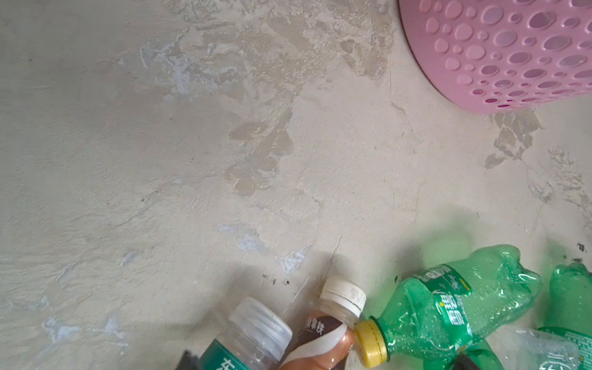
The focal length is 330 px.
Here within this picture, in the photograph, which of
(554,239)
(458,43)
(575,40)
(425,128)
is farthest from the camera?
(554,239)

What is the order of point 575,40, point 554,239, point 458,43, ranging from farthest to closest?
point 554,239, point 458,43, point 575,40

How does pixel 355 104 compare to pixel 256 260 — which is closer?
pixel 256 260

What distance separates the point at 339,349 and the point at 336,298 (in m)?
0.031

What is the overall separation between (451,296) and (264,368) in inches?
5.60

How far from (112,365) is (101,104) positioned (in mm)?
148

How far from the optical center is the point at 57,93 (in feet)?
0.691

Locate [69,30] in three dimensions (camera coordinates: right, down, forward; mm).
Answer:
(-138, -89, 216)

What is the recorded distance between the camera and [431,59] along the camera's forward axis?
0.962 feet

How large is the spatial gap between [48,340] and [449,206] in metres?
0.316

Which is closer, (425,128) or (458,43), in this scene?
(458,43)

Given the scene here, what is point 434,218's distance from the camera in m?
0.304

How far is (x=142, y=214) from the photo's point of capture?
0.721ft

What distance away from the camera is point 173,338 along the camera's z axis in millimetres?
219

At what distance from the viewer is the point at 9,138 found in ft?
0.658

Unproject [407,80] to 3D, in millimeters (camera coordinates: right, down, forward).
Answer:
(108, -95, 308)

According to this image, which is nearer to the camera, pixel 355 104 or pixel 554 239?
pixel 355 104

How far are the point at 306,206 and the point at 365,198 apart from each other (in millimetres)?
55

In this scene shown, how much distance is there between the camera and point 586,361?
0.289 m

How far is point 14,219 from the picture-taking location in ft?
0.650

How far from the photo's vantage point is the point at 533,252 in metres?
0.352

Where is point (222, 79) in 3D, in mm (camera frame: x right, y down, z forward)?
(-52, -72, 246)

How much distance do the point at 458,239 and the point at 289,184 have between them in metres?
0.183
